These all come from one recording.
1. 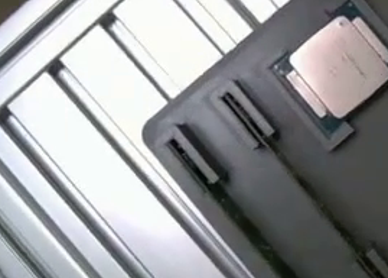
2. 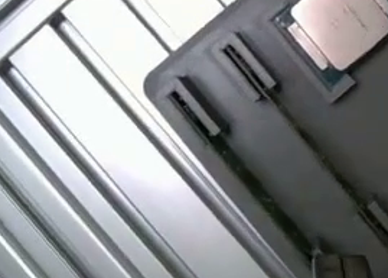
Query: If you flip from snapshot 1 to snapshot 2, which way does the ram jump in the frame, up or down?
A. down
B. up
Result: B
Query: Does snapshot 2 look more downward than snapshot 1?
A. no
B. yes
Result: B
